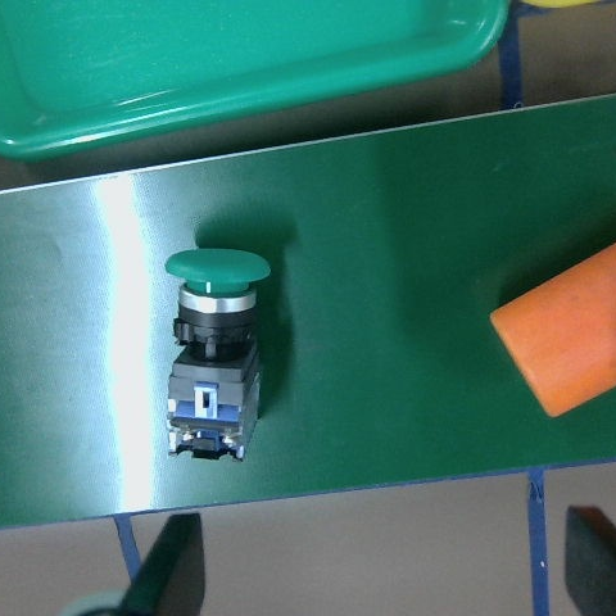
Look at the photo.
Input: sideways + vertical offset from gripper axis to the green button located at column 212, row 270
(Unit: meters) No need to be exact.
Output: 0.06 m left; 0.06 m up.
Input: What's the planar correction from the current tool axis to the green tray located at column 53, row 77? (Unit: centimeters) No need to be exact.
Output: 15 cm left; 15 cm up.
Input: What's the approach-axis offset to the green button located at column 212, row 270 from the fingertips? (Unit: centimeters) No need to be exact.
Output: About 6 cm.
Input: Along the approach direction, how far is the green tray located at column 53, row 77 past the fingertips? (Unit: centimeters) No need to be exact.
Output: About 14 cm.
